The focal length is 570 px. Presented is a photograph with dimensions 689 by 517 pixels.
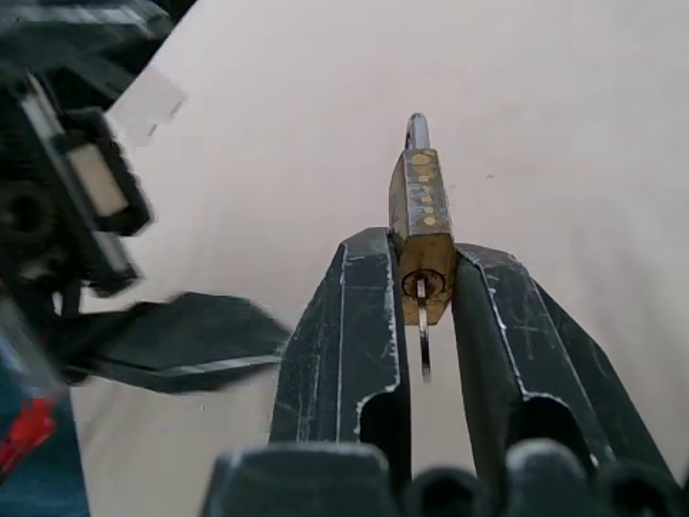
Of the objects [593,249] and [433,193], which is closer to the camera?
[433,193]

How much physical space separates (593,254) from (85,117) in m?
0.154

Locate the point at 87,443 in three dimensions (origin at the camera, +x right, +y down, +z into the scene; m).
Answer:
(-0.133, 0.096, 0.306)

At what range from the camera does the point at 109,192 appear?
157 mm

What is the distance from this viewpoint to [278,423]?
6.2cm

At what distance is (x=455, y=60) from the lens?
26.4 cm

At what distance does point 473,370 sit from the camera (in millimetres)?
74

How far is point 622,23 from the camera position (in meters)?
0.211

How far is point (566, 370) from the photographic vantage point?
64 mm

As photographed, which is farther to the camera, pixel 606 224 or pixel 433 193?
pixel 606 224

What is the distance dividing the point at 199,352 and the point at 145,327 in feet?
0.071

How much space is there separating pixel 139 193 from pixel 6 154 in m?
0.036

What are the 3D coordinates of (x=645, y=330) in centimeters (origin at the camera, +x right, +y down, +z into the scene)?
(8.5, 2.1, 15.5)

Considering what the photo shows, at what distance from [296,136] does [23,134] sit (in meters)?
0.192

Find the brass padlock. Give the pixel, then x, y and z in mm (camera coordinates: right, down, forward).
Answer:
[420,210], at (13, -8, 93)

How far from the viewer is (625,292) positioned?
163mm

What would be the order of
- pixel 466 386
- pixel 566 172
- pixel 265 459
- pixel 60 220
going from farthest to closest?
pixel 566 172, pixel 60 220, pixel 466 386, pixel 265 459

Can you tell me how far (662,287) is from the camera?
157 millimetres
